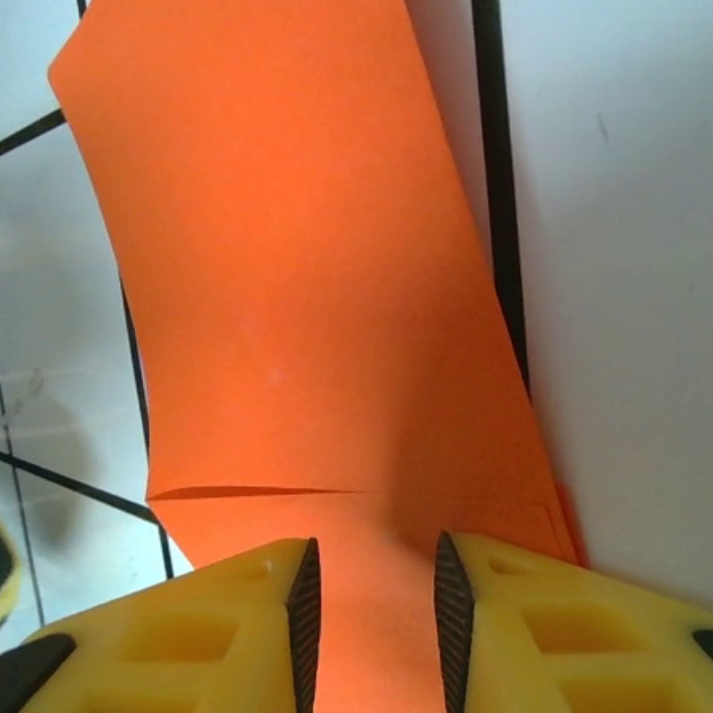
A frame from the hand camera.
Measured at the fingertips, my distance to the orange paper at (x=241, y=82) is 8 cm.
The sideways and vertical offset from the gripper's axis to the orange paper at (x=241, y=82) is 2 cm left and 6 cm up.
